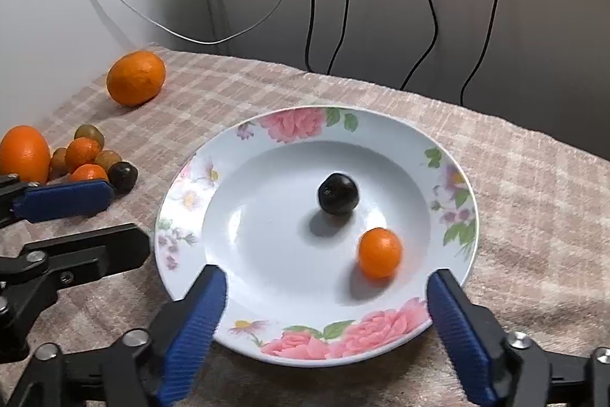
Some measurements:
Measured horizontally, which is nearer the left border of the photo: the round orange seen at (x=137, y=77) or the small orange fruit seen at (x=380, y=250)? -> the round orange
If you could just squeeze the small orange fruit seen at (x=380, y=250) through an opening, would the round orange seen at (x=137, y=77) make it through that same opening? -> no
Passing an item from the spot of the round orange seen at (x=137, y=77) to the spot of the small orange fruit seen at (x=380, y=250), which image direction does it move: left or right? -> right
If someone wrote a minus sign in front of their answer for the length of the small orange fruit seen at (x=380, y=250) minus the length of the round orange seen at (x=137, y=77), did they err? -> no
